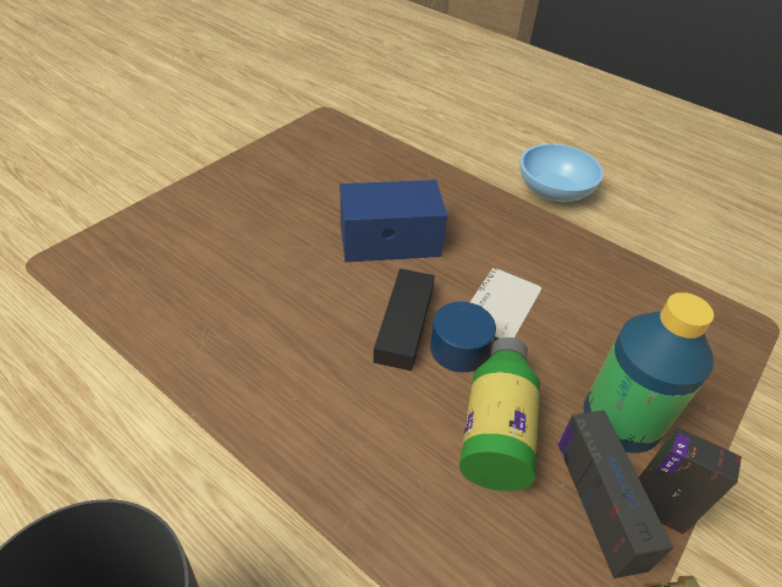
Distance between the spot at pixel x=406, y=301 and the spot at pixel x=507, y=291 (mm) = 112
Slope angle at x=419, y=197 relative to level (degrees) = 0
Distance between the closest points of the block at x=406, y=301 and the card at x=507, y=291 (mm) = 31
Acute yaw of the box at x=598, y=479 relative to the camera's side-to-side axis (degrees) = 80
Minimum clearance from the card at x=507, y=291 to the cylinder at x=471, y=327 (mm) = 4
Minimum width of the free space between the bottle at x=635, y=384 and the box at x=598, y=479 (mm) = 9
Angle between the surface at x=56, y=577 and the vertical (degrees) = 3
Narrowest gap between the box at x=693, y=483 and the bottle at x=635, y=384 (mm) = 27
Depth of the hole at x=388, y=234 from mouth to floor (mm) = 4
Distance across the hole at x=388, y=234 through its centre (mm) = 14
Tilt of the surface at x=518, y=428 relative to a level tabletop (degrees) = 20
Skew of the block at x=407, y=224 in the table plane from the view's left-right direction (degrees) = 8
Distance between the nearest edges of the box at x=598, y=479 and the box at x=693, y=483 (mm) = 7
